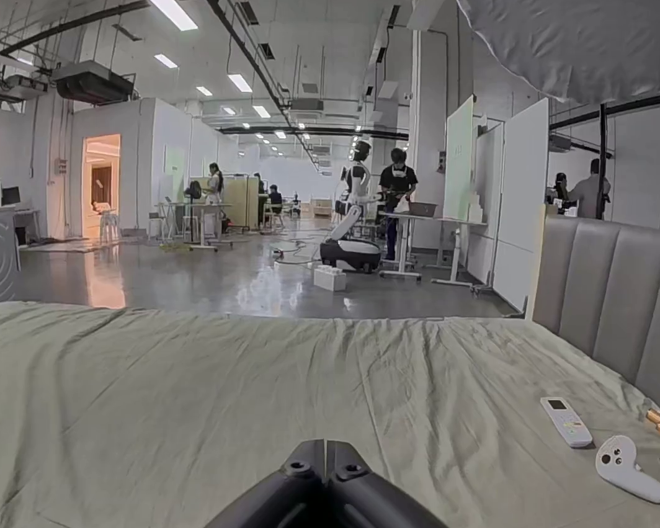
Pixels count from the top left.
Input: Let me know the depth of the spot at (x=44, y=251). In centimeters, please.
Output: About 496.1 centimeters from the camera.
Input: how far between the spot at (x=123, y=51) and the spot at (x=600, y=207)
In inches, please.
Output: Approximately 318.4 inches.
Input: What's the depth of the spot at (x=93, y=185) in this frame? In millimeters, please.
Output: Roughly 6466 millimeters from the viewpoint.
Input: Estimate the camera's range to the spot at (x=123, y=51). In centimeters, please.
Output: About 562.2 centimeters.
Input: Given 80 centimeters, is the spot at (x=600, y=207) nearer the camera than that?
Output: no
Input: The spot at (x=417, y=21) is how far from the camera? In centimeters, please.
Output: 399.3 centimeters, roughly.
